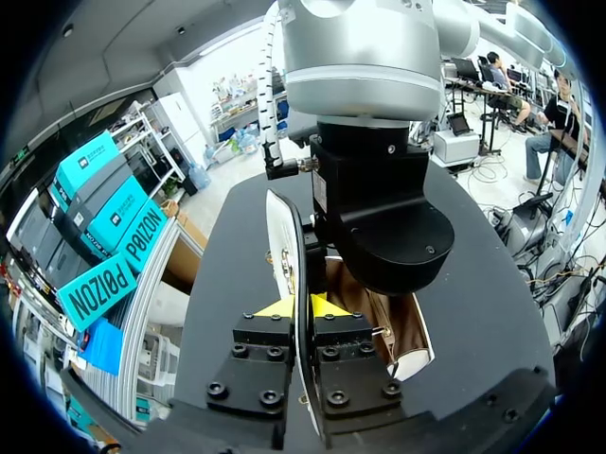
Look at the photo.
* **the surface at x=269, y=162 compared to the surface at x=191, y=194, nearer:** the surface at x=269, y=162
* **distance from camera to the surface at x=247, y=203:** 63.0 centimeters
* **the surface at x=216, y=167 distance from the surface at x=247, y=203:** 362.8 centimeters
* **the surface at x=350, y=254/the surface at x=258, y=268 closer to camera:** the surface at x=350, y=254
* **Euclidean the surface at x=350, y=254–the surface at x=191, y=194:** 366.2 centimeters
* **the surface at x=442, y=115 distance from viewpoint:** 134.3 centimeters
